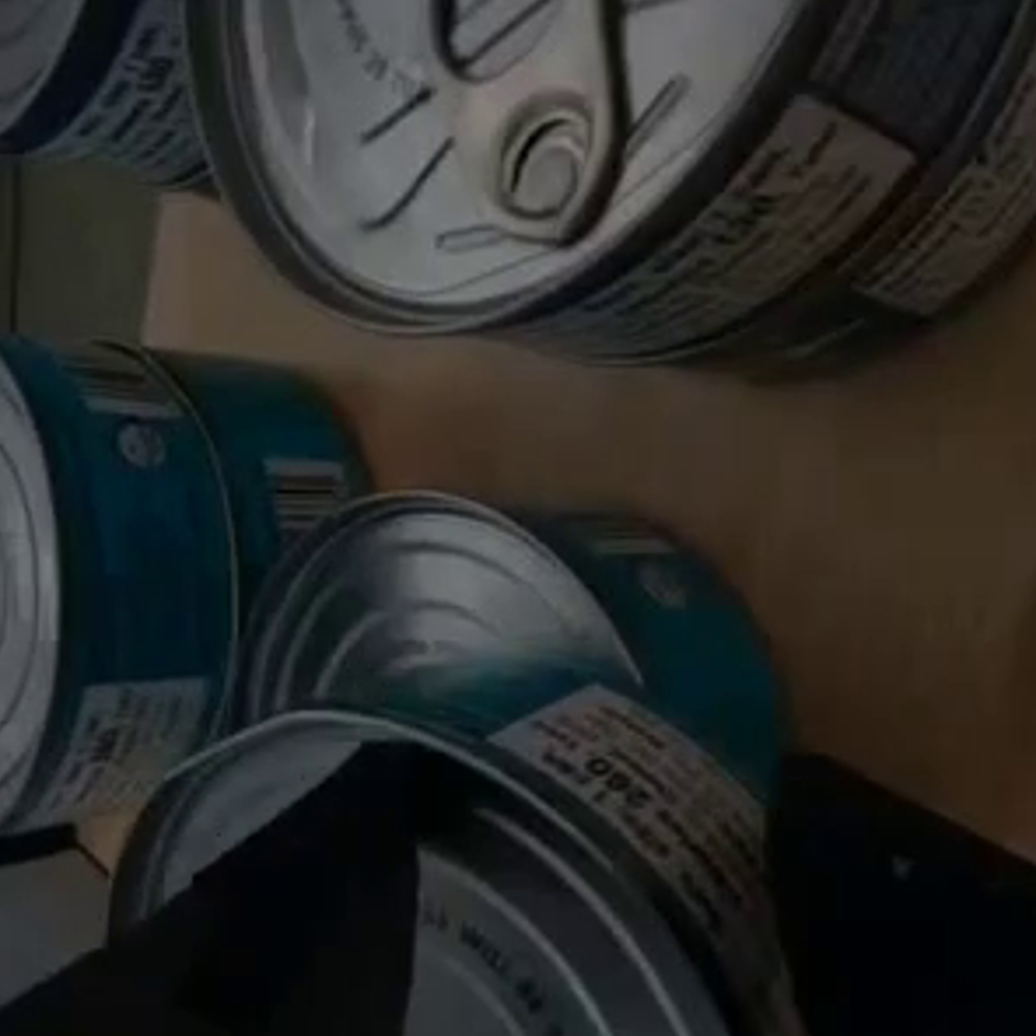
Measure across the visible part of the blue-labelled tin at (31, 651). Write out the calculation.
Real size ≈ 7.6 cm
Edge pixels: (31, 344), (31, 824)
Apparent size = 824 − 344 = 480 px
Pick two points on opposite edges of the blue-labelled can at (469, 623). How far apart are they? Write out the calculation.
Real size ≈ 7.7 cm
Edge pixels: (263, 594), (773, 666)
Apparent size = √((773 − 263)² + (666 − 594)²) = 515 px
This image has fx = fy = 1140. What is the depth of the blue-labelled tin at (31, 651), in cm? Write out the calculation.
Depth = focal length × real size ÷ apparent size = 1140 × 7.6 ÷ 480 = 18.1 cm
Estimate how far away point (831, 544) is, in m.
0.148
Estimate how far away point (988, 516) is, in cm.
13.5
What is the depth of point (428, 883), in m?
0.108
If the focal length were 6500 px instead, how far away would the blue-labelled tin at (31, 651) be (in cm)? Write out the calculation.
Depth = focal length × real size ÷ apparent size = 6500 × 7.6 ÷ 480 = 102.9 cm
